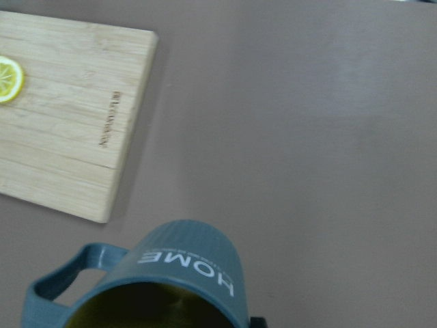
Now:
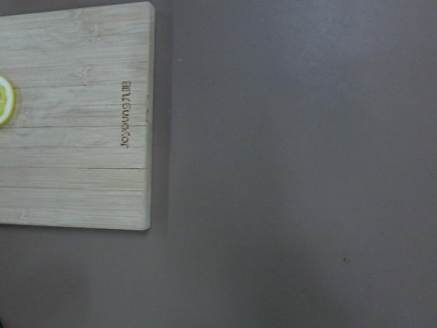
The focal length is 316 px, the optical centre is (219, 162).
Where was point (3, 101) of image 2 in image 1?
[12, 83]
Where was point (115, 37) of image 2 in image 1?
[118, 53]
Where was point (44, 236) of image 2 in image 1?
[15, 207]
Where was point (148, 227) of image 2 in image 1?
[106, 221]
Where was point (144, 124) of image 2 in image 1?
[123, 130]
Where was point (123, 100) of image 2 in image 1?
[111, 106]
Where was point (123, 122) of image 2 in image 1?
[106, 125]
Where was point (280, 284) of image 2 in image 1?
hidden
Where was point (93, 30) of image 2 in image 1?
[101, 43]
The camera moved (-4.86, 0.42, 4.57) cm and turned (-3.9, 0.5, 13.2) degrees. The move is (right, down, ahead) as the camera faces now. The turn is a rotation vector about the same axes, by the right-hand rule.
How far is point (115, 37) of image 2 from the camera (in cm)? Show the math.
Match in image 1: (118, 53)
Lens distortion: small
With the camera's turn undone = (118, 53) rotated by (3.9, -0.5, -13.2) degrees = (87, 55)
Parallax in x = 87 - 115 = -28 px
Pixels from centre = 87 - 219 = -132 px
Depth = (focal length × move right - pixels from centre × move ahead) / parallax = (316 × (-4.86) - (-132) × 4.57) / (-28) = (-1535.76 - (-603.24)) / (-28) = -932.52 / (-28) = 33.3 cm
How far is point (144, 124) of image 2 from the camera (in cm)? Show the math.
Match in image 1: (123, 130)
Lens distortion: small
With the camera's turn undone = (123, 130) rotated by (3.9, -0.5, -13.2) degrees = (112, 132)
Parallax in x = 112 - 144 = -32 px
Pixels from centre = 112 - 219 = -107 px
Depth = (focal length × move right - pixels from centre × move ahead) / parallax = (316 × (-4.86) - (-107) × 4.57) / (-32) = (-1535.76 - (-488.99)) / (-32) = -1046.77 / (-32) = 32.7 cm
